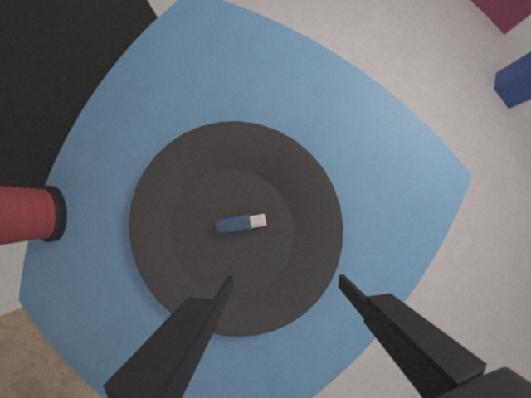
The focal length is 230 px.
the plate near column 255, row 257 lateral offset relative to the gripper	left 1 in
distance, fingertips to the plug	4 in
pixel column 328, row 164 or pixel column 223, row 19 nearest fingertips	pixel column 328, row 164
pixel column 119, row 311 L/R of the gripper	left
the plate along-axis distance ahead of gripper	4 in
